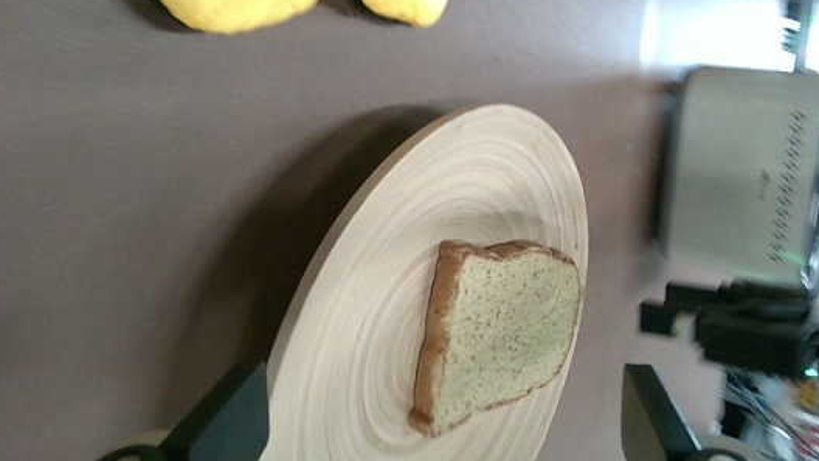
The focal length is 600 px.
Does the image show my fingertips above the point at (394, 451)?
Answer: Yes.
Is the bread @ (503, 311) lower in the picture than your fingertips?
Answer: No.
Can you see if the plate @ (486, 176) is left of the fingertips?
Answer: No.
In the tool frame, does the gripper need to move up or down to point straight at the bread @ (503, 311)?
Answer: Move the gripper down.
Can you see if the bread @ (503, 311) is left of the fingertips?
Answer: No.
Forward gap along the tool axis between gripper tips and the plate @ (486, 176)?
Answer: 20.6 cm ahead.
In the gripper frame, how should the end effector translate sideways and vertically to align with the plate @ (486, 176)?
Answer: Move the gripper 1.2 cm to the right and 4.1 cm up.
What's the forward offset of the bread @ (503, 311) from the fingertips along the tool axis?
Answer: 22.2 cm from the fingertips.
